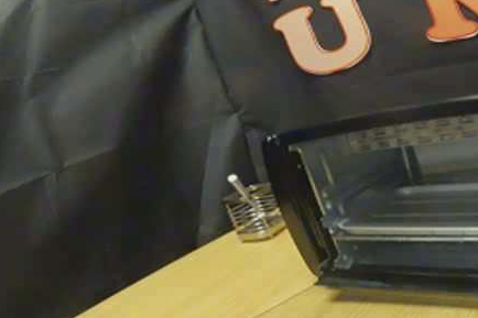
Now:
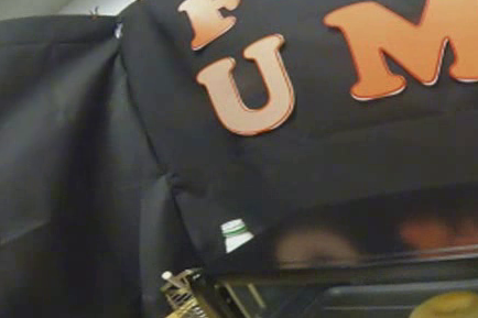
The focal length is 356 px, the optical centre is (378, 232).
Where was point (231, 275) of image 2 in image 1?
[305, 137]
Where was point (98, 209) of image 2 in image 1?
[165, 143]
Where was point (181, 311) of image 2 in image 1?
[240, 228]
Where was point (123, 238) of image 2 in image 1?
[188, 173]
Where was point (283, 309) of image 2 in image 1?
[350, 198]
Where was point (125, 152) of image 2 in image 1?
[196, 92]
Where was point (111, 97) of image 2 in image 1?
[187, 43]
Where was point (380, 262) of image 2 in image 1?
[464, 110]
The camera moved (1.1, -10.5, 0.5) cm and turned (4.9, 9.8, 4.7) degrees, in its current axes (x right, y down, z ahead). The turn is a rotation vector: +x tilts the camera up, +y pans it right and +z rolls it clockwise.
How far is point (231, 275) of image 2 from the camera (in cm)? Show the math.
Match in image 1: (305, 137)
Lens distortion: too large to triangulate
Depth ~ 29.0 cm
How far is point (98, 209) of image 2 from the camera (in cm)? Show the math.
Match in image 1: (165, 143)
Lens distortion: too large to triangulate
Depth ~ 85.6 cm
